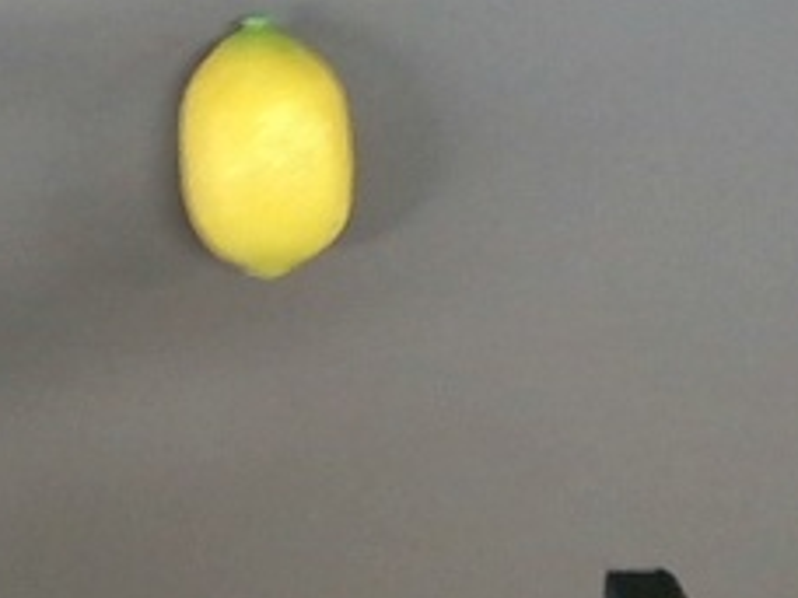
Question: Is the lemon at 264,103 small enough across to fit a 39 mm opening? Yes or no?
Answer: no

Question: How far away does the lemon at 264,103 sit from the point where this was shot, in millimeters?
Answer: 470 mm

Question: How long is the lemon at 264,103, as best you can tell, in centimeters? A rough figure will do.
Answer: 9 cm

